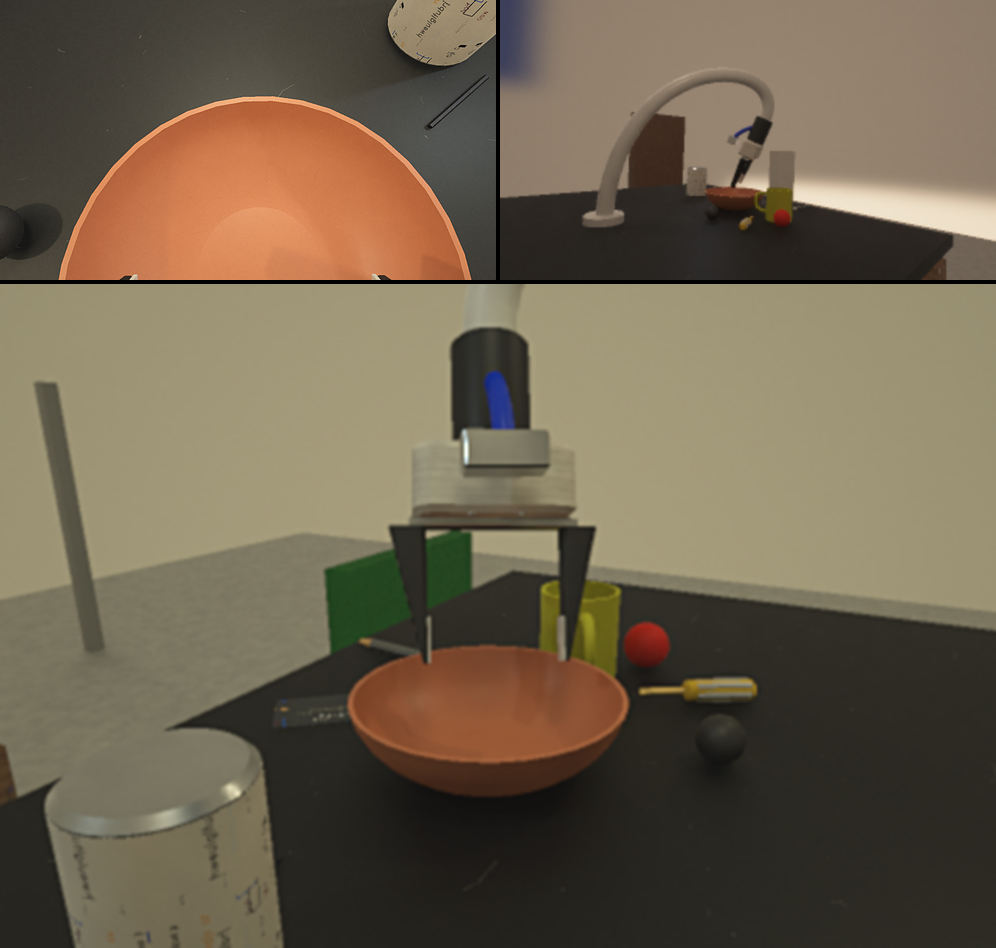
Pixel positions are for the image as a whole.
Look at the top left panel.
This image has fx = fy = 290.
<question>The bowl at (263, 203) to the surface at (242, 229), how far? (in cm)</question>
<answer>2.2</answer>
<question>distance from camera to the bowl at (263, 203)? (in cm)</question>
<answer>19.4</answer>
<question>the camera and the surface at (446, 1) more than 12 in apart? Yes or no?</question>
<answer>no</answer>
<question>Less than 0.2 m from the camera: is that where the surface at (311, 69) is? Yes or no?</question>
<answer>no</answer>
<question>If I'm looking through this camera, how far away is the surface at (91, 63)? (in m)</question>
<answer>0.237</answer>
